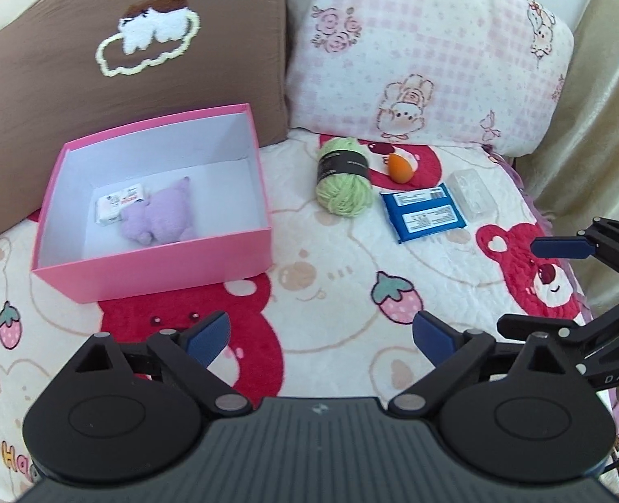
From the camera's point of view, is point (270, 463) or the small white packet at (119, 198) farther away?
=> the small white packet at (119, 198)
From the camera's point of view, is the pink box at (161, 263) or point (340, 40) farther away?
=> point (340, 40)
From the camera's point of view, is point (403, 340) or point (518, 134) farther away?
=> point (518, 134)
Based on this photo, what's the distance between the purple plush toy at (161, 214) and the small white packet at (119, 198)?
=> 9.5 cm
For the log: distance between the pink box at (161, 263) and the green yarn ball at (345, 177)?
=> 24.7 cm
